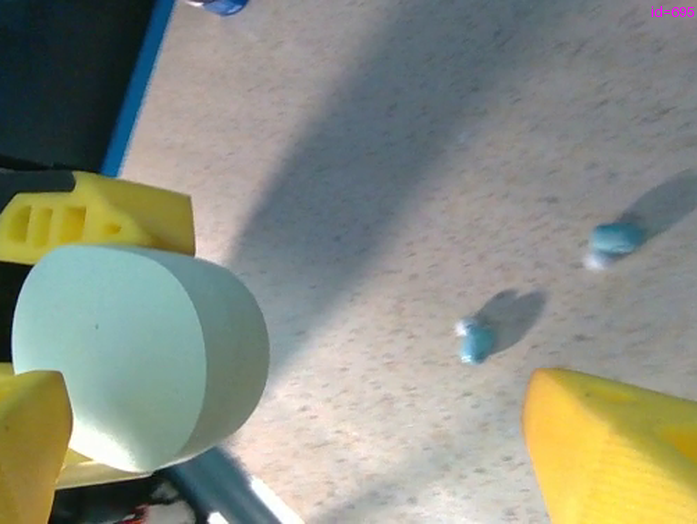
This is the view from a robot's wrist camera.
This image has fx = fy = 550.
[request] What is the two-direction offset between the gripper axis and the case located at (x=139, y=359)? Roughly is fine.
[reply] left 3 cm, up 0 cm
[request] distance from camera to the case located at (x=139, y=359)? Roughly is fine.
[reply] 10 cm
